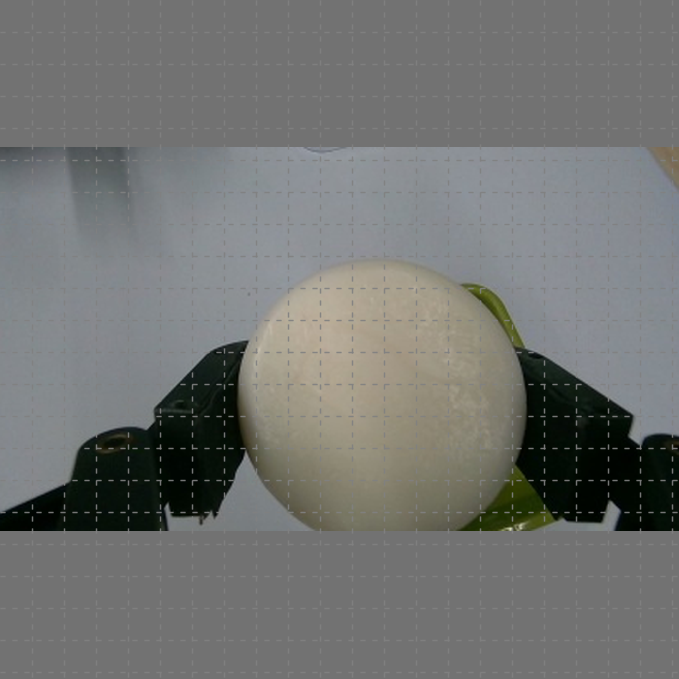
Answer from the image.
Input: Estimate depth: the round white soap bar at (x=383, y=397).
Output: approx. 7.0 centimetres
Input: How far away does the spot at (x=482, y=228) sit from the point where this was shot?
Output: approx. 26.0 centimetres
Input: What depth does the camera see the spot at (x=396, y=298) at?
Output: approx. 7.5 centimetres
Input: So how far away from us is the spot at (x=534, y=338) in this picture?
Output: approx. 23.4 centimetres
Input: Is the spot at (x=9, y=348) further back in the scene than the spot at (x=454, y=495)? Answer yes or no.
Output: yes
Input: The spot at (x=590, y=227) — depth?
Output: approx. 26.1 centimetres
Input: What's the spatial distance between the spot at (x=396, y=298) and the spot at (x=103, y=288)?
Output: approx. 24.2 centimetres
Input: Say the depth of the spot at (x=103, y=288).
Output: approx. 24.2 centimetres
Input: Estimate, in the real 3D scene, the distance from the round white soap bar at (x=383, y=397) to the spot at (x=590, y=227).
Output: approx. 27.4 centimetres
